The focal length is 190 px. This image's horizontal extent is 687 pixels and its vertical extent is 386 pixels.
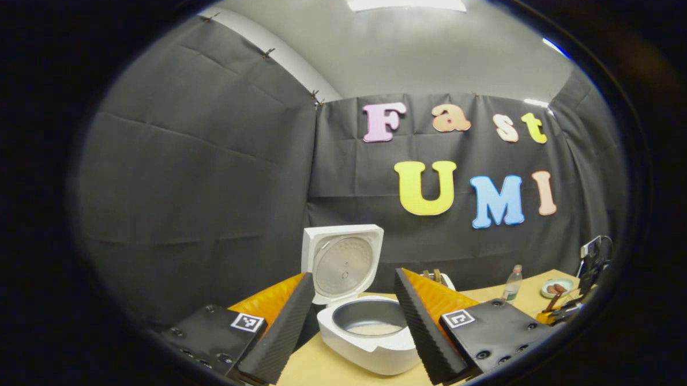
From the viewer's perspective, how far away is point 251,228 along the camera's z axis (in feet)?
2.333

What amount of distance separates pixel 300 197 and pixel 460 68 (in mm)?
2870

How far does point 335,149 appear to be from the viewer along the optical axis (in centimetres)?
111.9

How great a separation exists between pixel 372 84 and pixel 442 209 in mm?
2895

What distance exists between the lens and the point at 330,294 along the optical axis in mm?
426

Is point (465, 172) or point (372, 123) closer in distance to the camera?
point (465, 172)

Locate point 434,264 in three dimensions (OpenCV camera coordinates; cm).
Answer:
(45.7, 41.5, 78.3)

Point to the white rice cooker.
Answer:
(366,351)

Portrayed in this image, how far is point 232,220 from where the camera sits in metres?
0.629

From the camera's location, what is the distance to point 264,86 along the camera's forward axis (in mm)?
759

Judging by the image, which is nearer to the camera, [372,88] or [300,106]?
[300,106]

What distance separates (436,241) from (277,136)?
3.370ft

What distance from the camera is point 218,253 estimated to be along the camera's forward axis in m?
0.544

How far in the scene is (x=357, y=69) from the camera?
2348mm

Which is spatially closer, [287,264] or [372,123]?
[287,264]

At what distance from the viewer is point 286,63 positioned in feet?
6.117

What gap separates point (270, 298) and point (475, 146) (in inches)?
46.31

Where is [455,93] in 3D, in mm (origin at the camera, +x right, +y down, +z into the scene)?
(791, -807, 941)
